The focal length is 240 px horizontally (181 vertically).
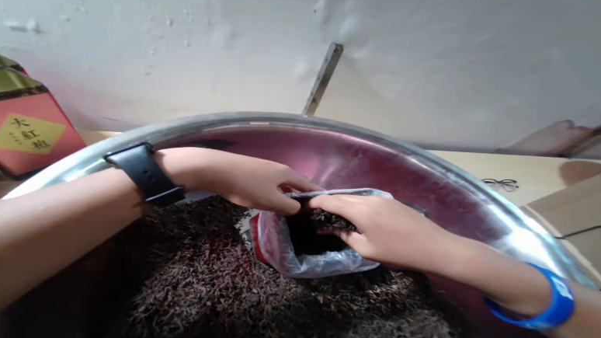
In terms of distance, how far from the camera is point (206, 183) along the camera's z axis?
0.175 meters

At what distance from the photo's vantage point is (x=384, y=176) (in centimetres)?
47.3

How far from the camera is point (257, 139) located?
1.385 ft

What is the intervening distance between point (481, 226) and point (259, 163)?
0.355m

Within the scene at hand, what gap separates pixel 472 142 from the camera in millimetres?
899

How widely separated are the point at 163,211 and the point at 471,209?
0.465 meters

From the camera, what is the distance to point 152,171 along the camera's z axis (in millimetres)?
152

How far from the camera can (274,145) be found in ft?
1.470

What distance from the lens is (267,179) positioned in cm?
20.8

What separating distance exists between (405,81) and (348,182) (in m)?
0.366

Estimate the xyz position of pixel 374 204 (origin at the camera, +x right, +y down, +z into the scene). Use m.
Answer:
(0.065, 0.042, 0.219)

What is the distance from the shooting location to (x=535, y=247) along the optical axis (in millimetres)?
311

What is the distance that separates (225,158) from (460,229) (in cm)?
39.5

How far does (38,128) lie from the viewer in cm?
36.5

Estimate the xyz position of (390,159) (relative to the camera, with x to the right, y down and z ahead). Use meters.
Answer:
(0.157, -0.022, 0.445)

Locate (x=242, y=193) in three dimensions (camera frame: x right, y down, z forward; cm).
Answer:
(-4.7, 2.7, 19.3)
